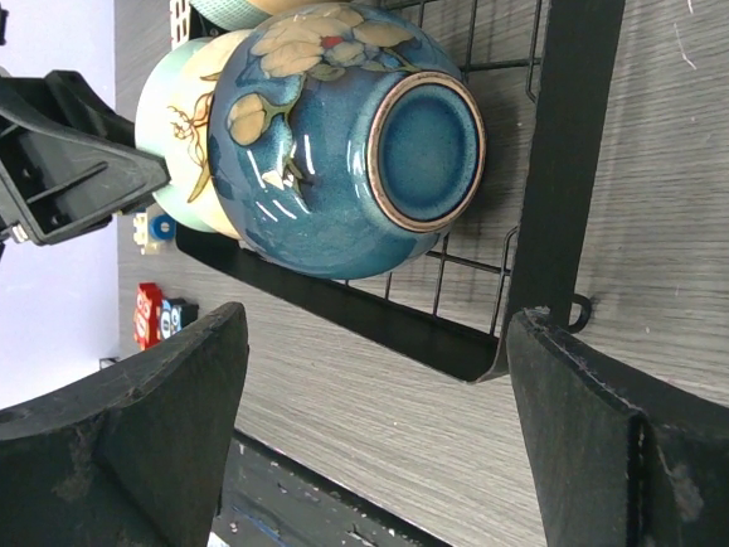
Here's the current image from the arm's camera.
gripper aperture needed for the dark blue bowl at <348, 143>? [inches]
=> roughly 4.1 inches
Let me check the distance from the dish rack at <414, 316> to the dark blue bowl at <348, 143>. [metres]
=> roughly 0.144 metres
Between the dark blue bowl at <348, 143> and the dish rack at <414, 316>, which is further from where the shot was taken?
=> the dish rack
